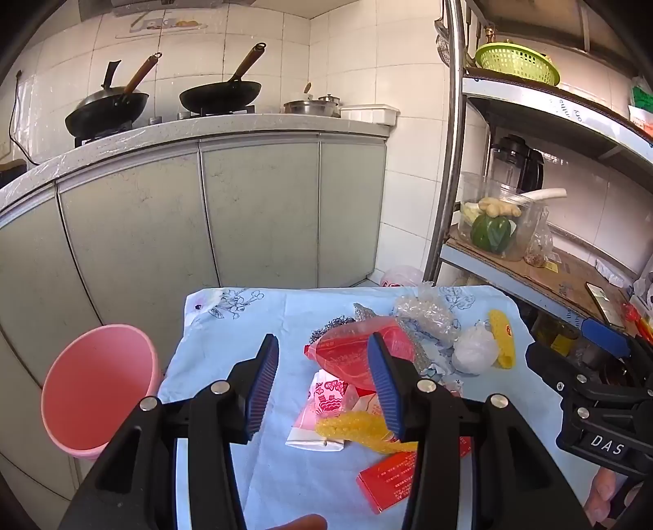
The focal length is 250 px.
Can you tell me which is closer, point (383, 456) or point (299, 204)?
point (383, 456)

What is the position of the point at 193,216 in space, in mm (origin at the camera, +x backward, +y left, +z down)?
(-583, 342, -159)

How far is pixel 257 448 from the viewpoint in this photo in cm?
18.7

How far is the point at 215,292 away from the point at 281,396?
0.661 ft

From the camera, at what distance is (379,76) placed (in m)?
0.818

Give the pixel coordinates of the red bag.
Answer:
(350, 354)

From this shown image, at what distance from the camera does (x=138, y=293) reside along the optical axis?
0.547m

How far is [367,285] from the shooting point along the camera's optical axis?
4.123 feet

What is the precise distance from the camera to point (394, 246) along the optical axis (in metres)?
1.140

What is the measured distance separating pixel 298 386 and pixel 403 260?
38.53 inches

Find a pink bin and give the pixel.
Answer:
(97, 387)

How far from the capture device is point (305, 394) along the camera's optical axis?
0.245 meters

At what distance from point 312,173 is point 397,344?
0.712m

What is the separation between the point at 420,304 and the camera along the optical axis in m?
0.323

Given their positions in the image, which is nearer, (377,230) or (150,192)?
(150,192)

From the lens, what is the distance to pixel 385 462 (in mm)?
160

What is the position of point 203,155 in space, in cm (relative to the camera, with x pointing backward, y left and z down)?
(-52.9, 30.4, -30.8)

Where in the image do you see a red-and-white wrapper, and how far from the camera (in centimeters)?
(326, 400), 21.1 centimeters

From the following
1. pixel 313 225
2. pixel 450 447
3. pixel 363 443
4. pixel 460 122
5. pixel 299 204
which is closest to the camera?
pixel 450 447

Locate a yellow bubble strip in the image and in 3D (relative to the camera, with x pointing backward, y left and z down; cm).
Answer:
[359,427], at (-14.4, -2.3, 9.9)

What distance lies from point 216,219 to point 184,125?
27.5 centimetres
